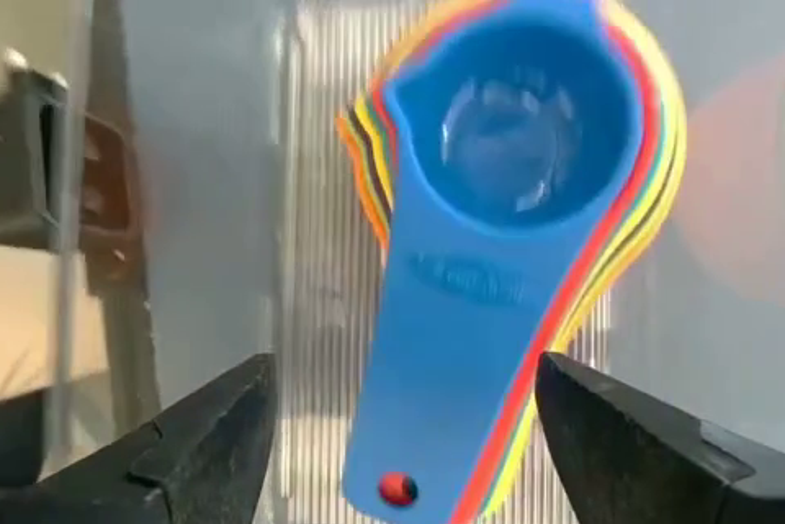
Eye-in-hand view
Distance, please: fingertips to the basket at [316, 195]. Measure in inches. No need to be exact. approximately 4in
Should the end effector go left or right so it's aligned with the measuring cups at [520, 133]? right
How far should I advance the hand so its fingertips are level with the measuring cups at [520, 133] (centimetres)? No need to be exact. approximately 5cm
